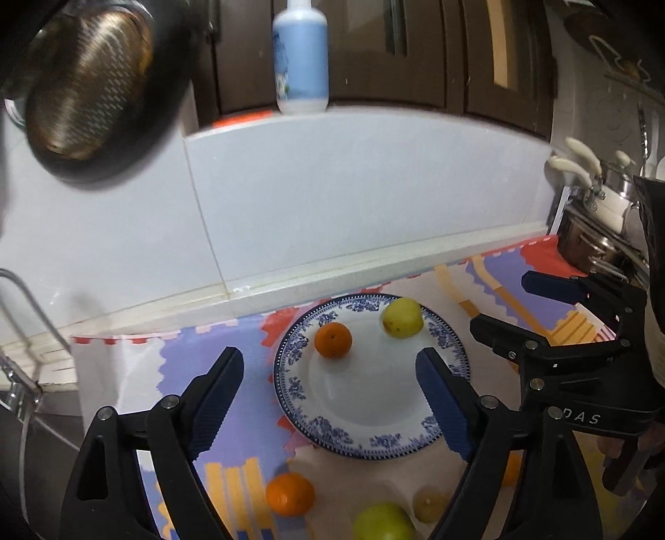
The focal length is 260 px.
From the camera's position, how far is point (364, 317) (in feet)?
1.06

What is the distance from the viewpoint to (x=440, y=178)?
0.31 m

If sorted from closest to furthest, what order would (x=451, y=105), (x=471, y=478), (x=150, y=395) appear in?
(x=471, y=478)
(x=150, y=395)
(x=451, y=105)

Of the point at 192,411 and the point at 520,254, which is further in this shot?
the point at 520,254

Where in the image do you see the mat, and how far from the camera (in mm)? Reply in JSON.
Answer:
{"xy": [233, 470], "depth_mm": 180}

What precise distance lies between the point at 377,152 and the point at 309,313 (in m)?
0.21

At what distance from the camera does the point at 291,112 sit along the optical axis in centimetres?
22.4

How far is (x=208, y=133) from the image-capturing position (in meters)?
0.20

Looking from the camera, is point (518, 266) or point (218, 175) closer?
point (218, 175)

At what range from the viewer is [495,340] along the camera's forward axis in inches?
4.52

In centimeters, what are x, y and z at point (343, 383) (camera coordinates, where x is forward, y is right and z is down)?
(25.4, 1.5, 10.7)

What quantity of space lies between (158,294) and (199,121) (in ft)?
0.74

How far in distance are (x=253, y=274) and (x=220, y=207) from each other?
3.85 inches

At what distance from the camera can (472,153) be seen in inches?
11.51

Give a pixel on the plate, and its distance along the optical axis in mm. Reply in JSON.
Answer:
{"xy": [366, 416], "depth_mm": 222}

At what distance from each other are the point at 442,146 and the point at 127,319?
49.1 cm

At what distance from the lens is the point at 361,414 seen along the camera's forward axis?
224mm

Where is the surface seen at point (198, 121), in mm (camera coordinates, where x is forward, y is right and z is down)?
(230, -156, -192)

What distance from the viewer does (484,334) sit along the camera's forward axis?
0.12 meters
